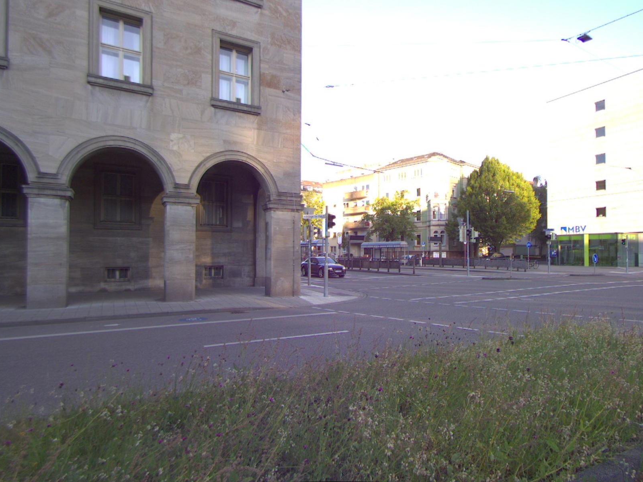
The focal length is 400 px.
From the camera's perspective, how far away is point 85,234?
49.8ft

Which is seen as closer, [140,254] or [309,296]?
[309,296]

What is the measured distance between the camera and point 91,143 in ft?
40.2

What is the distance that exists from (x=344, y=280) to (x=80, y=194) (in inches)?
552

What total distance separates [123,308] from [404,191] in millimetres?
59644

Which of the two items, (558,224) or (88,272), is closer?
(88,272)

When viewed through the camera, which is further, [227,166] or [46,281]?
[227,166]

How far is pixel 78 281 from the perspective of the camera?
15023mm

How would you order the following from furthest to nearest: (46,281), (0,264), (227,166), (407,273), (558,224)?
(558,224), (407,273), (227,166), (0,264), (46,281)

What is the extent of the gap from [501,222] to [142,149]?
50.0 meters

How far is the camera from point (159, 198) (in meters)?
13.6

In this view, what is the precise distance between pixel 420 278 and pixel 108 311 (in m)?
17.3

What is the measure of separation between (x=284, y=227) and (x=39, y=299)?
7.74m

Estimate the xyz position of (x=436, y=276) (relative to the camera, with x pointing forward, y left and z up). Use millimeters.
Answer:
(24442, -7204, -2165)

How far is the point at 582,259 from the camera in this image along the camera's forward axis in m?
46.6

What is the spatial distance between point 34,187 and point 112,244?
4.28 meters

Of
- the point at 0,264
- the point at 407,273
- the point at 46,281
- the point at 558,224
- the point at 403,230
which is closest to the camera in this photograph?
the point at 46,281

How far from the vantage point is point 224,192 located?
17.8 metres

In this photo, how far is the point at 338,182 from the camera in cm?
7926

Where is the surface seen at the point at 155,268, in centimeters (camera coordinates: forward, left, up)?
(1625, 664, -108)

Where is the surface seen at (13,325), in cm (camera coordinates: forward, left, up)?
(959, 719, -190)

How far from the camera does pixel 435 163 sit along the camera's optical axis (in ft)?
208

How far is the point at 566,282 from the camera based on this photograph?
18926 millimetres
